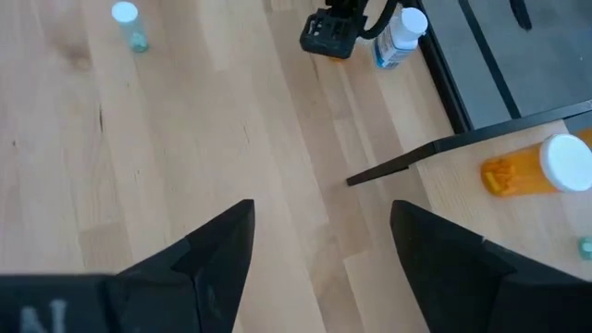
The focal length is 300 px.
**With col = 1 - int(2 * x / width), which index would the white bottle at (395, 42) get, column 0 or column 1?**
column 0

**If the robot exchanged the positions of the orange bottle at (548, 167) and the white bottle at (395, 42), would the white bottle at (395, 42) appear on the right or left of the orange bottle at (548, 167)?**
right

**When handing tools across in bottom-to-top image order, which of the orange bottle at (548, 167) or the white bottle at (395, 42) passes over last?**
the white bottle

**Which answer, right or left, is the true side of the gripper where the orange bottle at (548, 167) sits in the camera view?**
right

